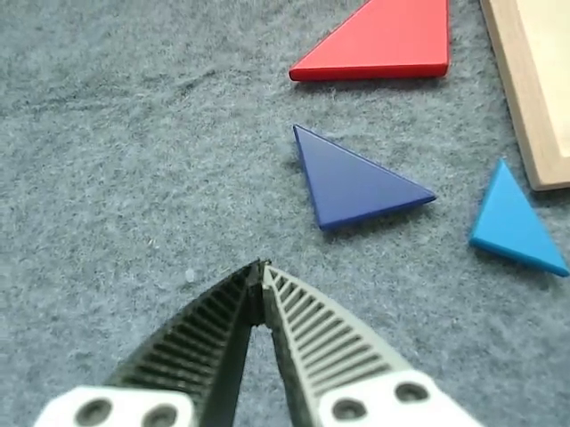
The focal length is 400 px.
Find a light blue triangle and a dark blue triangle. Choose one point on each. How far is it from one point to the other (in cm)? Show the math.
Light blue triangle: at (509, 230), depth: about 14.6 cm
Dark blue triangle: at (351, 189), depth: about 16.0 cm
Gap across the image: about 5.7 cm
Depth gap = 16.0 - 14.6 = 1.4 cm
Total distance = sqrt(gap across the image^2 + depth gap^2) = sqrt(5.7^2 + 1.4^2) = 5.9 cm
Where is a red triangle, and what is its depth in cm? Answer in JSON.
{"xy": [393, 39], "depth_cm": 17.5}
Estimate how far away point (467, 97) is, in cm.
17.1
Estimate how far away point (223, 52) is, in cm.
20.1
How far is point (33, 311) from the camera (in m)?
0.19
